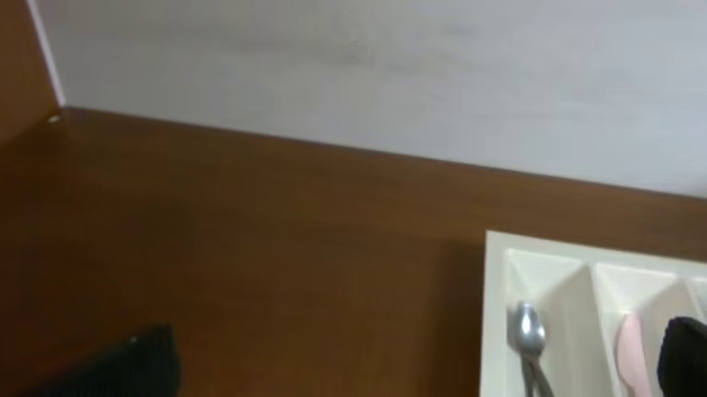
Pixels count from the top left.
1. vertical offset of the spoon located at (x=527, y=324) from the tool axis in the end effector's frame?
down by 8.9 inches
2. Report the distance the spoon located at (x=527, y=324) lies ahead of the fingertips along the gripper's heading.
9.7 inches
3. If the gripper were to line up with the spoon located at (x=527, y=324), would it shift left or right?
right
